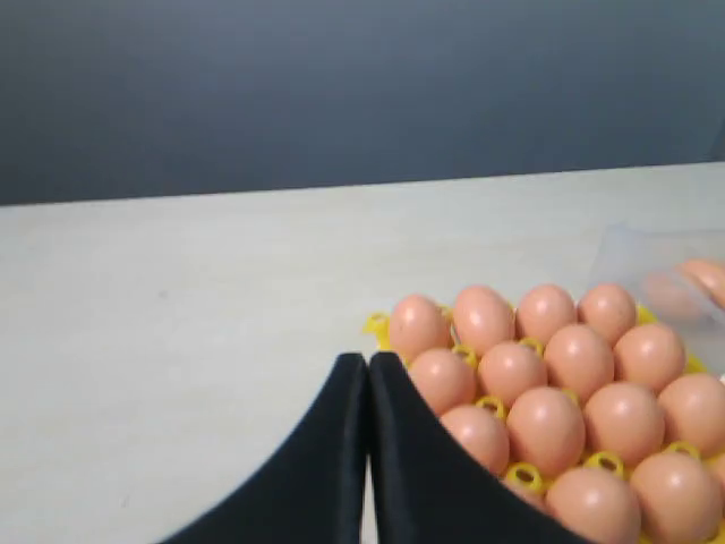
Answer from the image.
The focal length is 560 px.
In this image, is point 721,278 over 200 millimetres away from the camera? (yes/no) yes
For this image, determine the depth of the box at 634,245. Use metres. Depth: 0.485 metres.
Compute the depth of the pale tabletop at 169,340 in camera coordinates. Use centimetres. The pale tabletop at 169,340 sits about 43.8 centimetres away.
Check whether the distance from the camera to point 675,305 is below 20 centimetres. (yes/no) no
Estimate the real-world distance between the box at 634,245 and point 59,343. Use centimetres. ~47.5 centimetres
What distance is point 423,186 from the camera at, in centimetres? Point 423,186 sits about 71.0 centimetres away.
